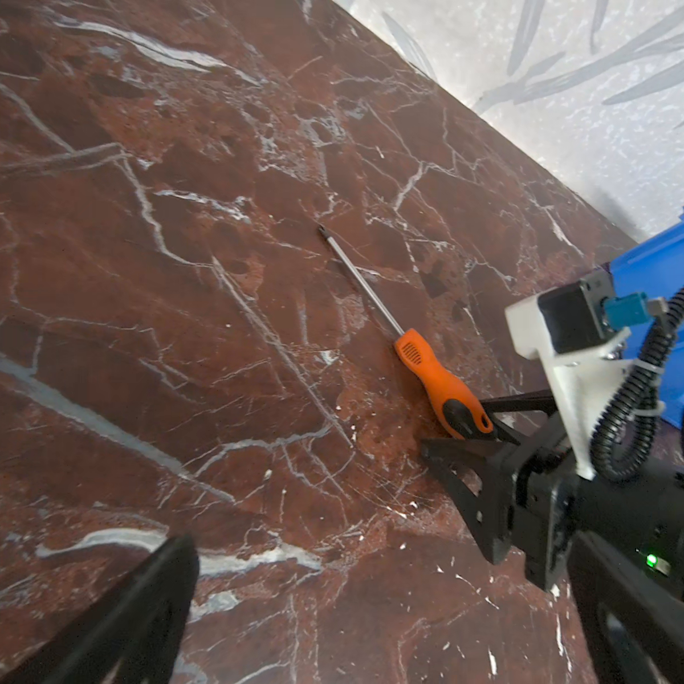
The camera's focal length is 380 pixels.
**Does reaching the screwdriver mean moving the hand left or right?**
Right

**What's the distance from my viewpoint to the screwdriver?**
Approx. 10.8 inches

